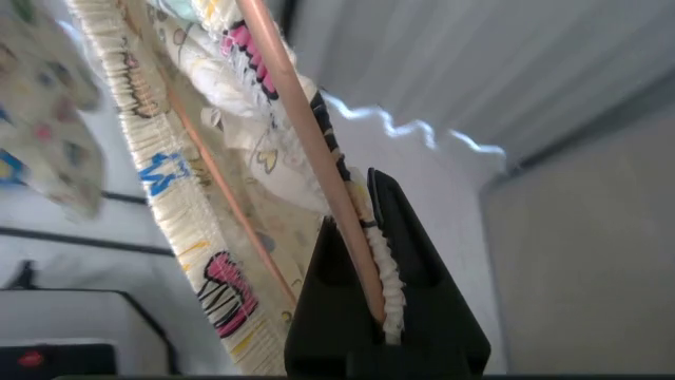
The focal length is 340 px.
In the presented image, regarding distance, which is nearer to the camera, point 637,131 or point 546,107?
point 637,131

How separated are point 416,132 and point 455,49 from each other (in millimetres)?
418

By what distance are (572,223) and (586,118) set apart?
1.319 feet

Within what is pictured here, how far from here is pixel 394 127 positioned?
140.6 centimetres

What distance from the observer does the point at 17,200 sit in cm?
91.5

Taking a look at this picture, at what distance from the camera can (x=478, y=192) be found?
141.9 cm

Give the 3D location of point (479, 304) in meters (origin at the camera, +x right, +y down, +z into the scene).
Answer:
(0.529, 0.422, 1.233)

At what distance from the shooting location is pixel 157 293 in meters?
0.94

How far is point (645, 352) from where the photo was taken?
823 mm

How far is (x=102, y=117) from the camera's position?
42.19 inches

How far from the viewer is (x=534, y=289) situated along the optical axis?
111.4 cm

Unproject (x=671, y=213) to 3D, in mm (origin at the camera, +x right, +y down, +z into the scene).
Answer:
(830, 62, 825)

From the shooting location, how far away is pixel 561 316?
3.342 feet

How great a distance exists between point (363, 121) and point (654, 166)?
2.947 ft

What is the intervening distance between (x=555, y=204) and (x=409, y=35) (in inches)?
28.36

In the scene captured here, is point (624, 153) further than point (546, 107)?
No

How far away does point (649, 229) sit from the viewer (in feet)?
2.82

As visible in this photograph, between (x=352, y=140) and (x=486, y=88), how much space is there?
51.5 cm

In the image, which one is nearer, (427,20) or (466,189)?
(427,20)

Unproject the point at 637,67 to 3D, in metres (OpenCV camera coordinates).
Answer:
(0.926, -0.371, 1.023)

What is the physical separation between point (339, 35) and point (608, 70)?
0.86 meters
